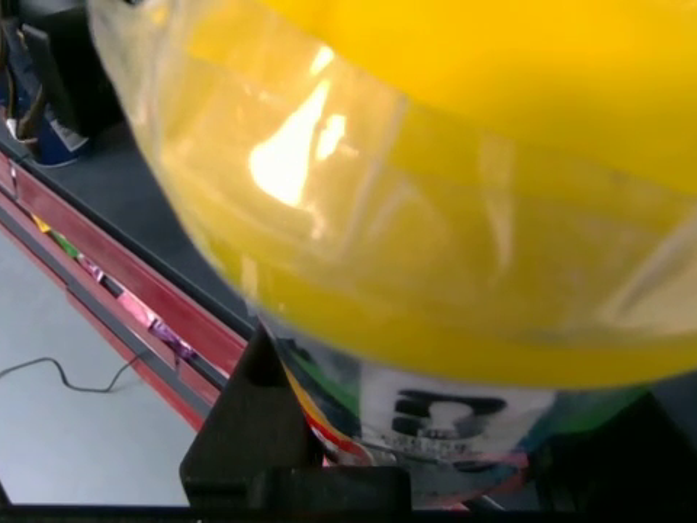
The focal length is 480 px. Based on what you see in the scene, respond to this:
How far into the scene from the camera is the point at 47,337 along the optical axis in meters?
1.52

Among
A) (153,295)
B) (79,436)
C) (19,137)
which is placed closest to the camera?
(153,295)

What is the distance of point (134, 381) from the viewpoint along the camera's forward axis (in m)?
1.37

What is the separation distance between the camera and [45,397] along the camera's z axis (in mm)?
1402

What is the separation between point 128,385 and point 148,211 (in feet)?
3.62

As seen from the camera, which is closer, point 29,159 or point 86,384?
point 29,159

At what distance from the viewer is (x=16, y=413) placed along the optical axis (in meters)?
1.39

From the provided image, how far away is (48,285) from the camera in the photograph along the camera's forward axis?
1641 millimetres

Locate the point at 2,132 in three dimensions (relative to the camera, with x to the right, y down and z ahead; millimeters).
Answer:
(-396, -148, 569)

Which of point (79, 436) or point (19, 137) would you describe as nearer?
point (19, 137)

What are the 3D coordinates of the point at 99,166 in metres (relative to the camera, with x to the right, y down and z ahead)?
(-0.247, -0.095, 0.488)

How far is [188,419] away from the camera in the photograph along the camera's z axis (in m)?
1.20

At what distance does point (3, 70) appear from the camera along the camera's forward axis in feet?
1.41

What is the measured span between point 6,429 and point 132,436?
389 millimetres

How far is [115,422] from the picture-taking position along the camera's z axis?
51.65 inches

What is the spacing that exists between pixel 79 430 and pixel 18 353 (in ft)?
1.25

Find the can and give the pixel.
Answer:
(497,189)
